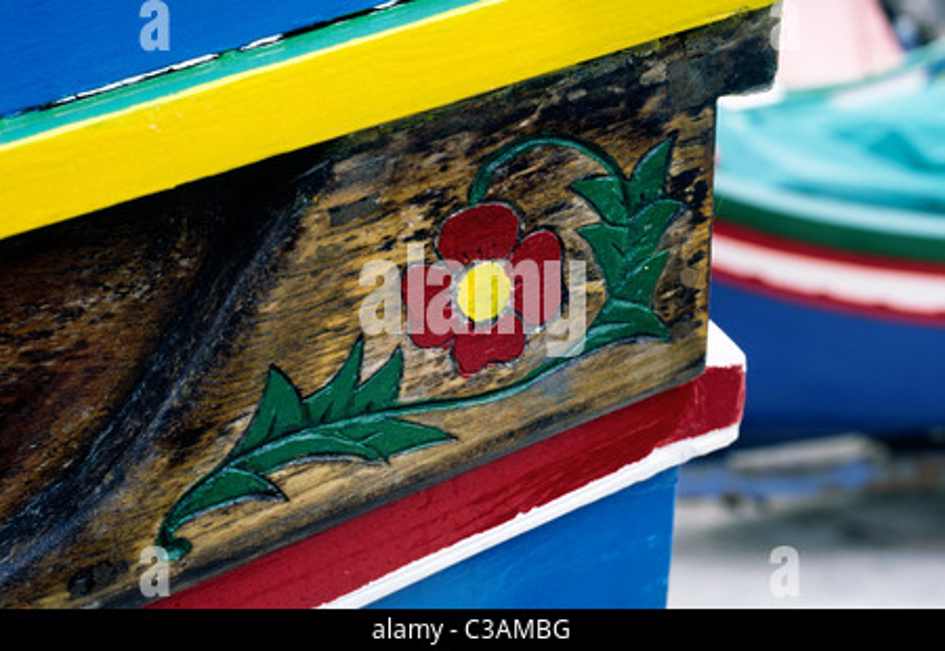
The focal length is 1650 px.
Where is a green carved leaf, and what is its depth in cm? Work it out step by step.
Position in the image: (305, 437)
Opposite edges: (158, 534), (400, 389)
Size in pixels = sqrt((400 - 158)**2 + (534 - 389)**2) = 282 px
Physical size ~ 13.9 cm
Depth = focal length * physical size / size in pixels = 1650 * 13.9 / 282 = 81.3 cm
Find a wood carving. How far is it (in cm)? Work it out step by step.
Position in the image: (465, 330)
Opposite edges: (158, 536), (670, 154)
Size in pixels = sqrt((670 - 158)**2 + (536 - 154)**2) = 639 px
Physical size ~ 32.2 cm
Depth = focal length * physical size / size in pixels = 1650 * 32.2 / 639 = 83.1 cm
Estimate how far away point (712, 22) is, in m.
0.807
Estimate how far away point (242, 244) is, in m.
0.787
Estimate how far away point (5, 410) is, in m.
0.786
